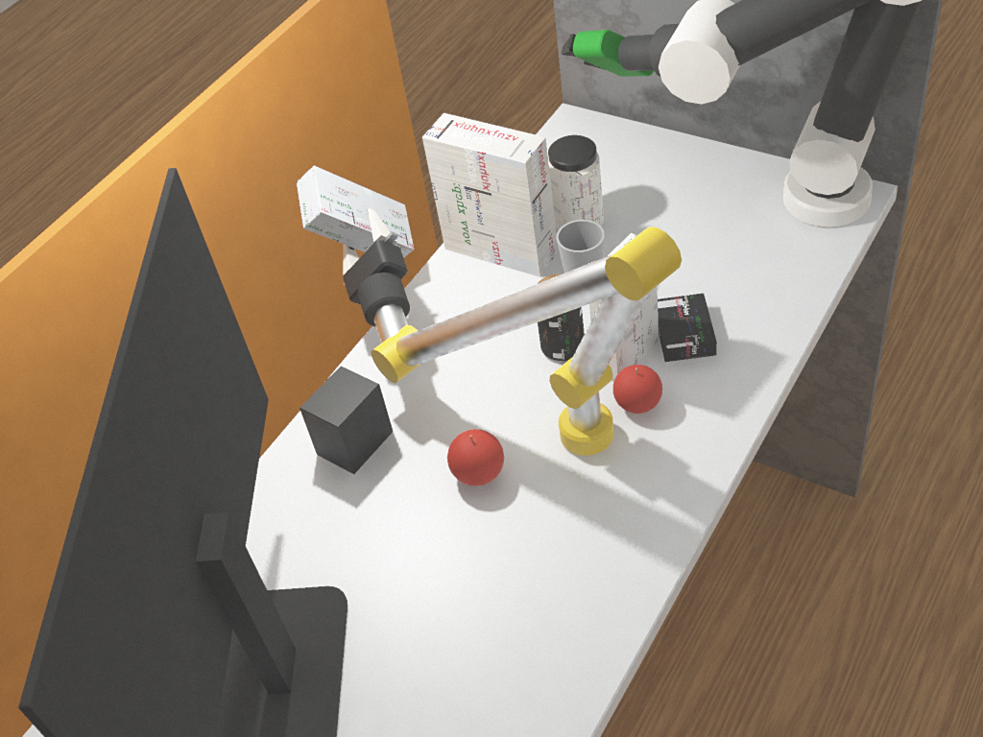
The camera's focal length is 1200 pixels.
How far does the camera sit from the jar at pixel column 575, row 180?
Options: 1.02 metres | 0.61 metres | 1.71 metres
Answer: 1.71 metres
Estimate how far from the lens the box at pixel column 685, row 327 is.
Options: 1.61 metres | 0.37 metres | 0.77 metres
Answer: 1.61 metres
Checking: how far is the surface at column 383, row 298 from my camera right now?
Options: 1.00 metres | 2.46 metres | 1.57 metres
Answer: 1.57 metres
Find the distance between the surface at column 506, row 121 and the camera.
Options: 3.37 metres | 6.70 metres | 13.34 metres
Answer: 3.37 metres
